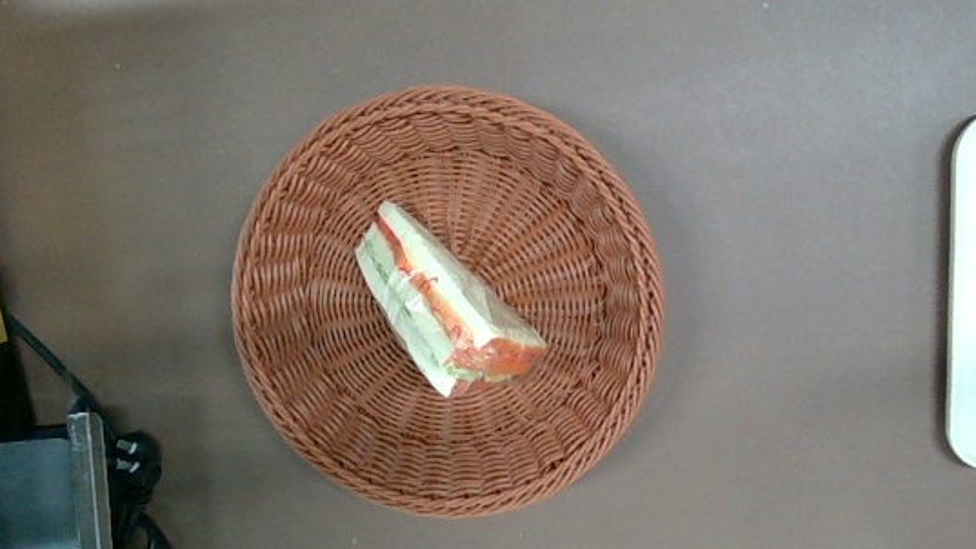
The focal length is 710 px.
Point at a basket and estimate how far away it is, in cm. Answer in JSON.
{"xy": [509, 189], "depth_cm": 50.1}
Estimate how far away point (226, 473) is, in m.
0.560
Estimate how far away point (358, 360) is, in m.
0.528
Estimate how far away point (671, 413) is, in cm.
54.1
